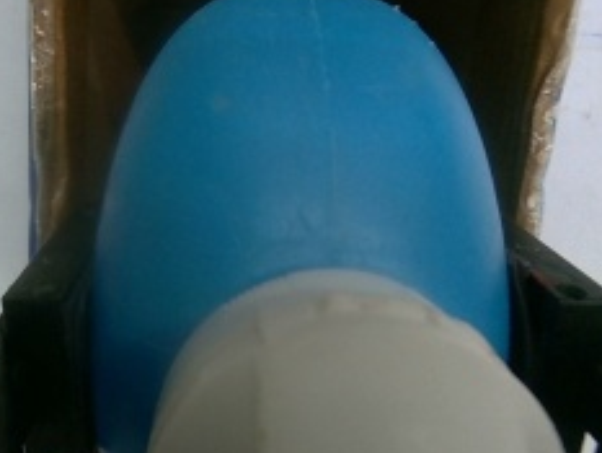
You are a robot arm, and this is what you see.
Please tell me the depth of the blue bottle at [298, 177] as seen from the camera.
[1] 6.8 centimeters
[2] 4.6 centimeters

[1]

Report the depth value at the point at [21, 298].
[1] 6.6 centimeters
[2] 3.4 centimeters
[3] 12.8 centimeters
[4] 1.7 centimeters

[1]

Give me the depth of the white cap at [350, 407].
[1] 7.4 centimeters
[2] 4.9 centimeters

[2]

